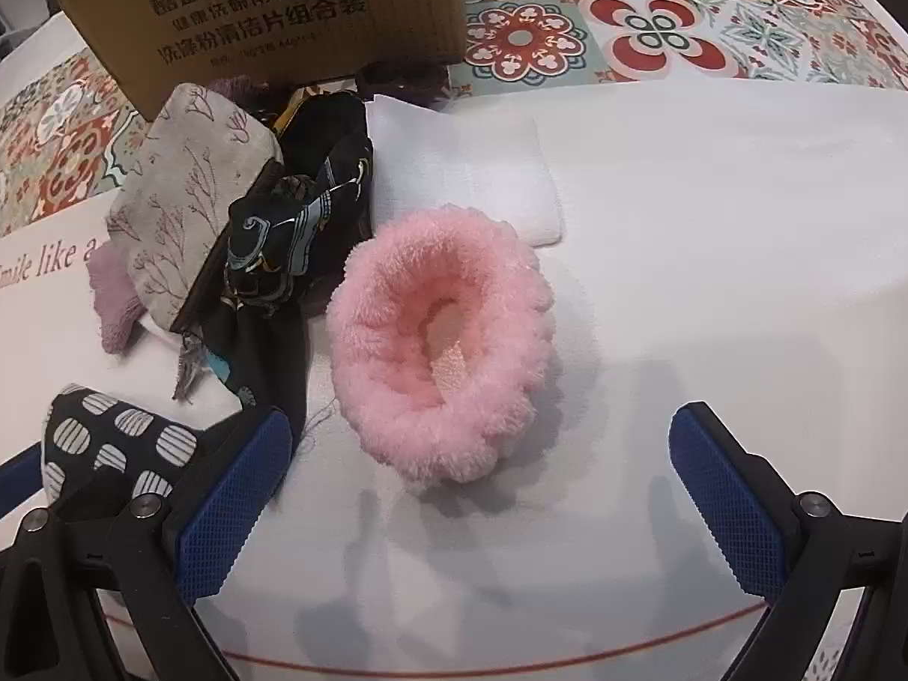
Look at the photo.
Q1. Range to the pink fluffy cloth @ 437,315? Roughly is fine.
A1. 15 cm

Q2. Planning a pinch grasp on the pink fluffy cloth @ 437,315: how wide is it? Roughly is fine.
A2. 7 cm

